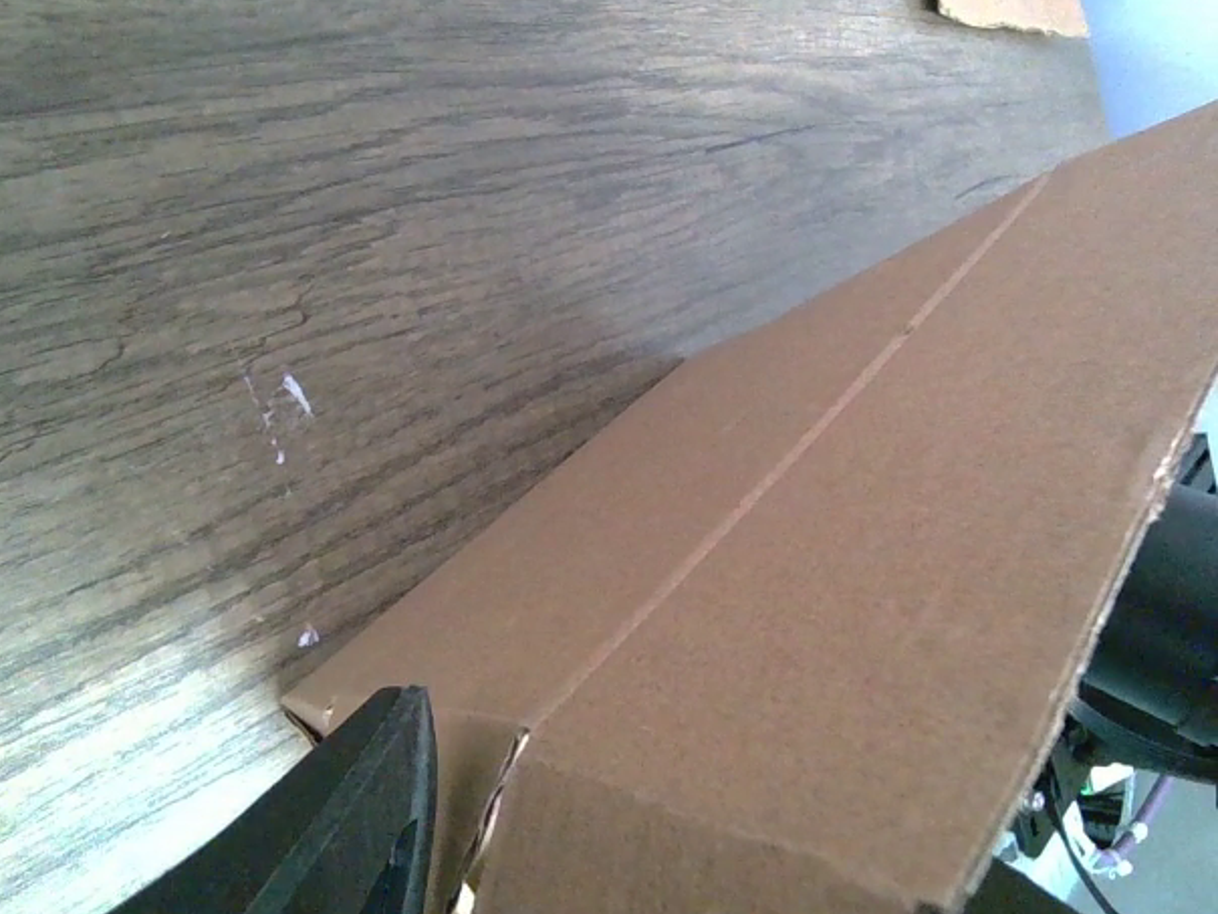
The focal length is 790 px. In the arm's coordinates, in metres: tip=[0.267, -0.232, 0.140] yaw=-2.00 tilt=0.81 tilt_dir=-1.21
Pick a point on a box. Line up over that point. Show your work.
Box: at (755, 666)
Where the gripper would land: (585, 730)
Offset right in the image ~ 0.012 m
Offset up in the image ~ 0.008 m
Image right, in the arm's axes = (cos(yaw), sin(yaw)) = (cos(-2.00), sin(-2.00)) = (-0.416, -0.909)
Image up, in the arm's axes = (-sin(yaw), cos(yaw)) = (0.909, -0.416)
Move = offset right * image right + offset up * image up = 0.012 * (-0.416, -0.909) + 0.008 * (0.909, -0.416) = (0.002, -0.014) m
Target = tip + move = (0.267, -0.232) + (0.002, -0.014) = (0.269, -0.246) m
Length of the move = sqrt(0.002**2 + (-0.014)**2) = 0.014 m
Lined up already (within 0.02 m)? 0.014 < 0.02, so yes
